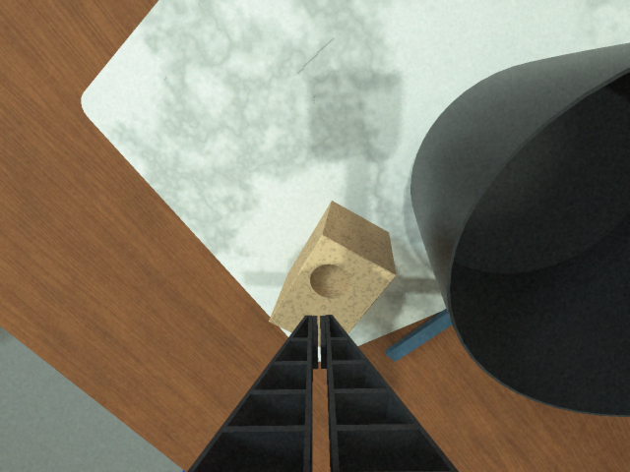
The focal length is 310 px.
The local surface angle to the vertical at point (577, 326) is 1°.
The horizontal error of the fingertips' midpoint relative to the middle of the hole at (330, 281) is 5 millimeters.
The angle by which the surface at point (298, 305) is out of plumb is 90°.
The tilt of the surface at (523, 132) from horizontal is 90°.
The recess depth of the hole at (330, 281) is 7 millimeters.
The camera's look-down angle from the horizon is 63°.
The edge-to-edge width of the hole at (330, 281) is 22 millimeters.
